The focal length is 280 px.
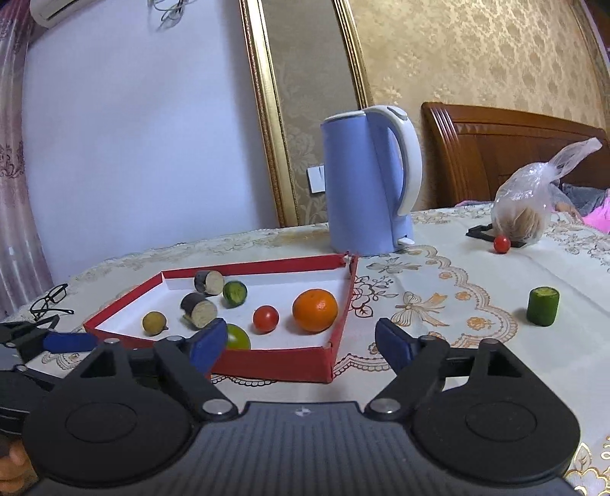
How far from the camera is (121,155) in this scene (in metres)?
0.96

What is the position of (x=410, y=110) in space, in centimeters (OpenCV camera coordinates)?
(43.7, -57.6, 97.9)

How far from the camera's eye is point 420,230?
52.9cm

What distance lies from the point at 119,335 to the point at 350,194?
0.37 metres

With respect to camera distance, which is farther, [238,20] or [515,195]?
[238,20]

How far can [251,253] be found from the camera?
577mm

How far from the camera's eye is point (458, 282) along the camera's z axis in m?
0.30

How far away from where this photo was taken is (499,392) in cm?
5.2

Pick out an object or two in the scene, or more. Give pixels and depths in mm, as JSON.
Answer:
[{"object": "green tomato", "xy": [237, 337], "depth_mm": 236}, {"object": "red tray", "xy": [275, 366], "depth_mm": 204}, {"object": "small red tomato", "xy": [501, 244], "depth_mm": 343}, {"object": "plastic bag", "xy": [528, 206], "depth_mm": 317}, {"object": "blue kettle", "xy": [368, 183], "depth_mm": 419}]

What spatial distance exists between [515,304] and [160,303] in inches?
18.53

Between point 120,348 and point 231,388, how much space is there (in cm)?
15.3

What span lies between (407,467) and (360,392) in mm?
161

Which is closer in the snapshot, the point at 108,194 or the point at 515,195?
the point at 515,195

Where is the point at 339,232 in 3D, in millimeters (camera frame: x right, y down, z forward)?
(64, -37, 478)

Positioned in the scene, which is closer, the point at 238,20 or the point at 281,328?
the point at 281,328

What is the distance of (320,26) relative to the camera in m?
0.82

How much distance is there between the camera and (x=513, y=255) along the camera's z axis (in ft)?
1.09

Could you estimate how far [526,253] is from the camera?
326 millimetres
